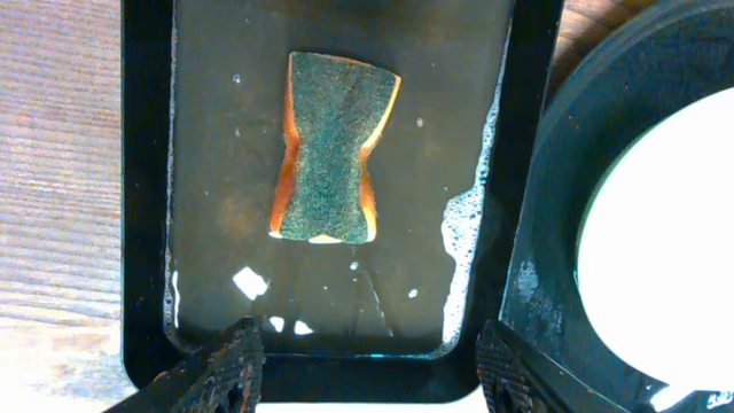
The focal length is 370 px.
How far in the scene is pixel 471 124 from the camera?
8.32 inches

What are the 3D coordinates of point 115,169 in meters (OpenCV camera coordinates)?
(-0.133, -0.020, 0.192)

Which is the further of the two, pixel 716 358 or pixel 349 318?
pixel 716 358

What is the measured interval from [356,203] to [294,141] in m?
0.042

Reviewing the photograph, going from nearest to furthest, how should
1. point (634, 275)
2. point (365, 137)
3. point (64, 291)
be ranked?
1. point (365, 137)
2. point (64, 291)
3. point (634, 275)

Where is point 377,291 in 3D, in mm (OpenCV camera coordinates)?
(5, 51, 223)

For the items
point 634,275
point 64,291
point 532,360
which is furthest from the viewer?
point 634,275

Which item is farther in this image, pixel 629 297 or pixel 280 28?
pixel 629 297

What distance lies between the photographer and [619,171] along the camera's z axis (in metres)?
0.221

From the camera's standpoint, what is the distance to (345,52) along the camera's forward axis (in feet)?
0.635

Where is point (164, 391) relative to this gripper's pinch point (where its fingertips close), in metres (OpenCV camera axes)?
(-0.032, -0.004, -0.036)

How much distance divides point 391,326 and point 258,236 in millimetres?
97

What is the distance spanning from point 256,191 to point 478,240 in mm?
132

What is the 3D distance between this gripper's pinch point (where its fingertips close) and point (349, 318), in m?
0.134

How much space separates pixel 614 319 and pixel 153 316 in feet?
0.912

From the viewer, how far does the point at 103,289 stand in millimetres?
204

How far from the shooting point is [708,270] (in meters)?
0.249

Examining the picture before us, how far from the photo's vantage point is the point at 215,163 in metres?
0.194

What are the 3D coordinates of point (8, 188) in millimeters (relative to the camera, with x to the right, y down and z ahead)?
(-183, -9, 186)

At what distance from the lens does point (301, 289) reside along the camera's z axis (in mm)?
216

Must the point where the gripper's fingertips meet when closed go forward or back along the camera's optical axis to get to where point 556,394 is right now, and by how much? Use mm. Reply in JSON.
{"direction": "back", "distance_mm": 36}

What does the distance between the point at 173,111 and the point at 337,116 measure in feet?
0.275

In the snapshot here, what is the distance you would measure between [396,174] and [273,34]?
9.6 cm

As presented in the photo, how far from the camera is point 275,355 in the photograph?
0.721 ft

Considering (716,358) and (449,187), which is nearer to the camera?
(449,187)

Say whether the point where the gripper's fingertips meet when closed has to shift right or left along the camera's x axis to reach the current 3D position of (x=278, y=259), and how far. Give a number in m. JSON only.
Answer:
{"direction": "left", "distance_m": 0.051}

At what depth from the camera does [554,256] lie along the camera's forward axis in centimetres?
23.8
